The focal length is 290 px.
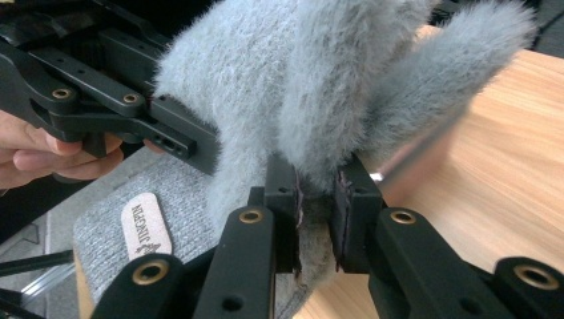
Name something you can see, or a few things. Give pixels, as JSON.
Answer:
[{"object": "small pale label", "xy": [141, 225]}]

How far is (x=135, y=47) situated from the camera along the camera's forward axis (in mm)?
142

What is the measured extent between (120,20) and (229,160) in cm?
10.6

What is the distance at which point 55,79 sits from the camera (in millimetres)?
113

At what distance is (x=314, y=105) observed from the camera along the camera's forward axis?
0.309 feet

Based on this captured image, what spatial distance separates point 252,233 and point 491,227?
0.27 metres

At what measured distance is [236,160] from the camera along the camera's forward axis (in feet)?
0.38

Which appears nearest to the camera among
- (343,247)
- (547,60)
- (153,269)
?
(153,269)

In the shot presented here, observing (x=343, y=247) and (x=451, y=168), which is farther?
(x=451, y=168)

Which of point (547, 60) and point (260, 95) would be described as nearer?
point (260, 95)

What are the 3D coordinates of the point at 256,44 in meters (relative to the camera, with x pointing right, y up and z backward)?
(-0.009, 0.041, -0.103)

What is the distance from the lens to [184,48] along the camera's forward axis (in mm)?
117

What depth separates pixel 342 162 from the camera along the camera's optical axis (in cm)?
8.9

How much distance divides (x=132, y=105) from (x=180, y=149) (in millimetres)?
25

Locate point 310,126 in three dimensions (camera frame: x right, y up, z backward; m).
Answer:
(0.010, 0.011, -0.097)

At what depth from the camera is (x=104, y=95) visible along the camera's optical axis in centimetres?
11.5

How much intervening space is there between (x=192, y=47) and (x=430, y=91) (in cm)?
9.0

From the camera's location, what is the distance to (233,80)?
10.7cm
